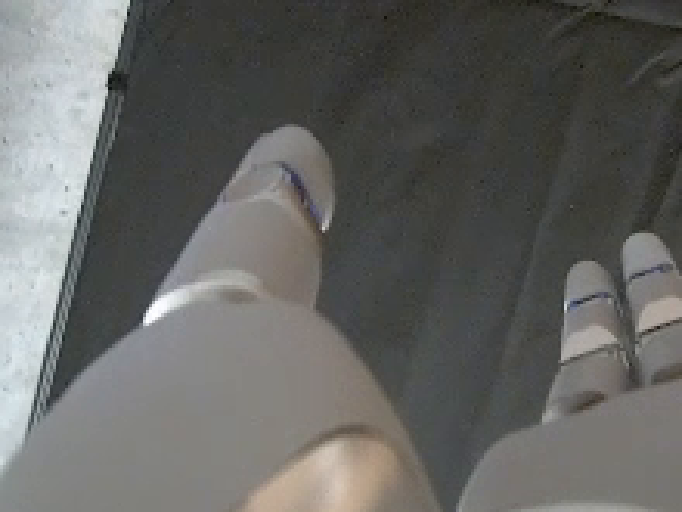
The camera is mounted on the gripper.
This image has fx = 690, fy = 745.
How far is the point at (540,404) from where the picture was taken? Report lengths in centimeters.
54.2 cm
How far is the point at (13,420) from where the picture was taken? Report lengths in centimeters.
116.8 cm
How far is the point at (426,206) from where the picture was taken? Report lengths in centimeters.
63.4 cm
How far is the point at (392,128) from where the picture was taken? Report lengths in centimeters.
66.8 cm
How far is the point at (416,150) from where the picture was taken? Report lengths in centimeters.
64.4 cm
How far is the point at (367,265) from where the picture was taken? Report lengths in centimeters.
67.8 cm
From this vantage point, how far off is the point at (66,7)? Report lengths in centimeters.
101.7 cm
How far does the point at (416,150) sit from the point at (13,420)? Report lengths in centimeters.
81.5 cm
